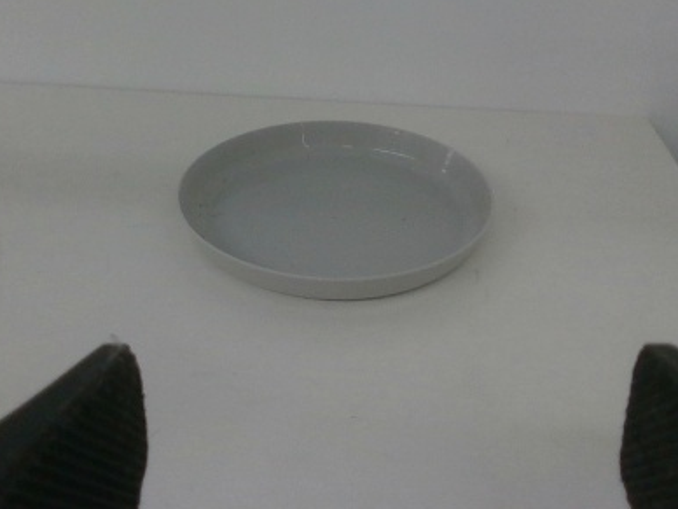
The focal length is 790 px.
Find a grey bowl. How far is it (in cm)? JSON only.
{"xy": [336, 207], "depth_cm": 47.9}
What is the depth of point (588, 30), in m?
0.591
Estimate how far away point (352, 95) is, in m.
0.626
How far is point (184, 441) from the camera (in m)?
0.319
